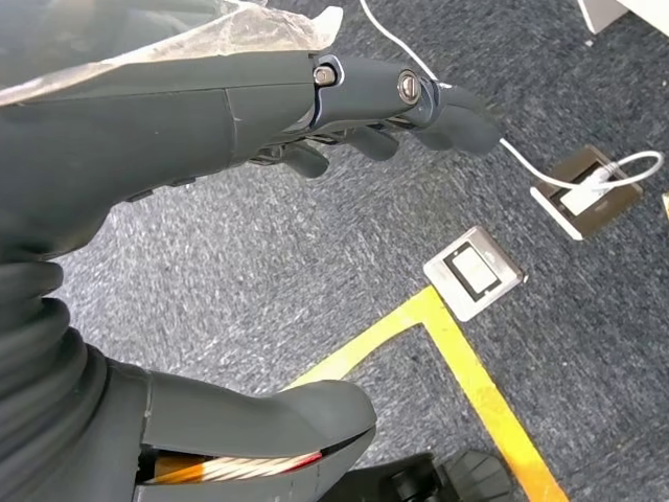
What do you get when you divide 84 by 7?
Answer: Dividing 84 by 7 gives 12.
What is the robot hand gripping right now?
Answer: Nothing
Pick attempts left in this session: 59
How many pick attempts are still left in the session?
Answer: 59 pick attempts
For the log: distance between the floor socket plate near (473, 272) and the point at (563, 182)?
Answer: About 20.5 cm, straight-line.
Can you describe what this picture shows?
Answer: A dark grey robotic hand with its fingers open reaches over a grey carpeted floor with metal socket plates, a white cable and yellow tape.
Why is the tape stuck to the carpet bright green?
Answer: The tape on the carpet is yellow, not green.
